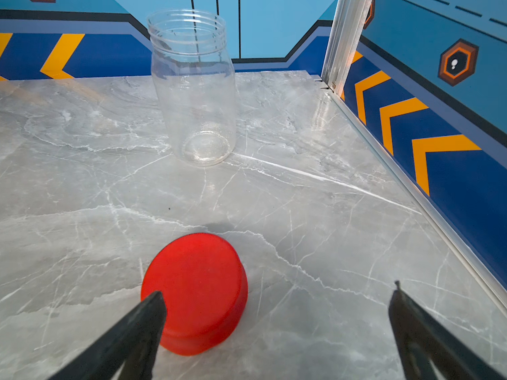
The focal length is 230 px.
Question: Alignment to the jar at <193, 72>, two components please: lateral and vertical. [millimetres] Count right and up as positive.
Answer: -72, 75

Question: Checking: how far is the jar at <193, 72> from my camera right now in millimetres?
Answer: 190

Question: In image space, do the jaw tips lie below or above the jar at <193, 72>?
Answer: below

